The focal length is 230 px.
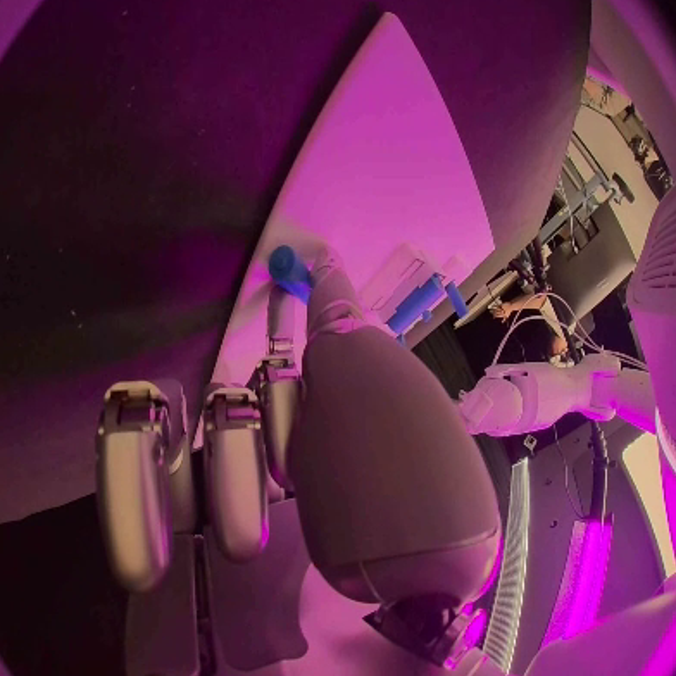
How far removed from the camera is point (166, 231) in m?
0.069

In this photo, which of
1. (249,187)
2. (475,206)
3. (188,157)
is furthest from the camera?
(475,206)

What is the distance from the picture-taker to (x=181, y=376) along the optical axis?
142 millimetres

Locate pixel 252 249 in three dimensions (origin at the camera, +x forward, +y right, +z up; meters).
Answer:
(0.102, -0.039, 0.034)

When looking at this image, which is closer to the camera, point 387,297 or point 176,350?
point 176,350

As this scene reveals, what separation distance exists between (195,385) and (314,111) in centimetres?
16.9

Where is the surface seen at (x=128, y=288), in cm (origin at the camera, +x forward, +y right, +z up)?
(7.3, -8.8, 1.9)

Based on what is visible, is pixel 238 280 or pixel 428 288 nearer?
pixel 238 280

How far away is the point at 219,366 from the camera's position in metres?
0.153

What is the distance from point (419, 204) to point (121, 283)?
164mm

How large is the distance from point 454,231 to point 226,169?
19.9 centimetres

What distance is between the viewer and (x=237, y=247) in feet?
0.314

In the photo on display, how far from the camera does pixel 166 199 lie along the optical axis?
61 mm

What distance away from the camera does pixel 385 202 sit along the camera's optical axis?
0.120 metres

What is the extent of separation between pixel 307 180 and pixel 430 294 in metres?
0.149

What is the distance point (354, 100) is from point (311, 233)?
0.053 meters

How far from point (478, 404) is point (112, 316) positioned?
1.522 feet

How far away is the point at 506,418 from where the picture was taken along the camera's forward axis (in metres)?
0.341

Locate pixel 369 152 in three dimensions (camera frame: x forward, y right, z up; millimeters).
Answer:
(89, 14, 64)

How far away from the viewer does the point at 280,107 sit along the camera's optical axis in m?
0.061

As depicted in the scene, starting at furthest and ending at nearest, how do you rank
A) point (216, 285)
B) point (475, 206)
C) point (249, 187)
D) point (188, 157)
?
point (475, 206)
point (216, 285)
point (249, 187)
point (188, 157)

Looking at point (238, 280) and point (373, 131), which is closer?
point (373, 131)

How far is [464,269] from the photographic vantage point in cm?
30.5
